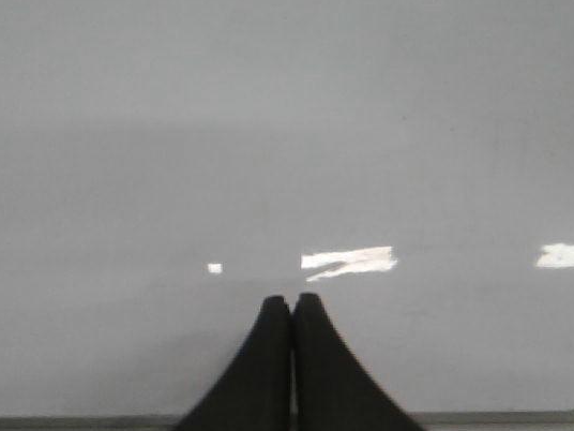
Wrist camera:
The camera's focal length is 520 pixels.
* **the board near x=287, y=159 camera distance (millimeters):** 147
* **depth at the spot at pixel x=274, y=384 (millimeters):** 80
* **the spot at pixel x=408, y=302 depth estimate (millimeters):** 147
